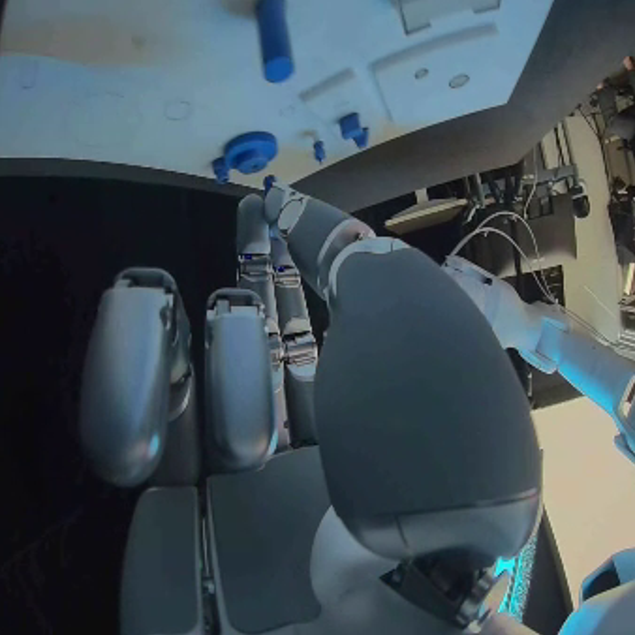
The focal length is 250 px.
Question: whether pixel 288,134 is farther from the viewer than pixel 235,34
Answer yes or no.
Answer: yes

Question: Camera distance of pixel 222,123? [cm] A rough figure will do. Leave out the unit.
Answer: 20

Question: What's the z-distance of pixel 160,123 from the camera? [cm] A rough figure will do. Leave out the unit.
Answer: 17

